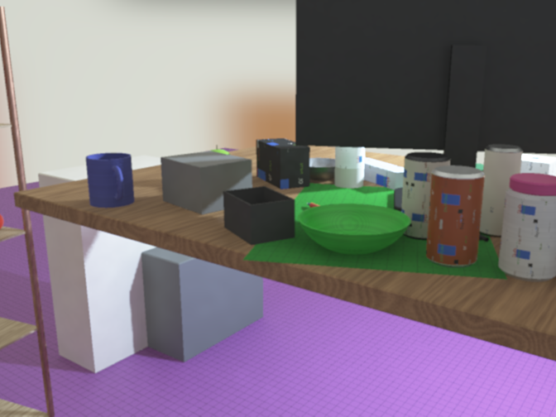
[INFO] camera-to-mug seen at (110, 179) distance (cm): 99.2
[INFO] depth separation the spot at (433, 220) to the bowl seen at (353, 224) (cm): 13.5
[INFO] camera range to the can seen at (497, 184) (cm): 80.6
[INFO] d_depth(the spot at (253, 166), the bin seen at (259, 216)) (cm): 56.9
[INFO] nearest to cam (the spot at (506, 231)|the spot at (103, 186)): spot at (506, 231)
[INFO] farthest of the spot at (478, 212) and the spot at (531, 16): spot at (531, 16)
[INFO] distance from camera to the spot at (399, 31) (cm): 95.3
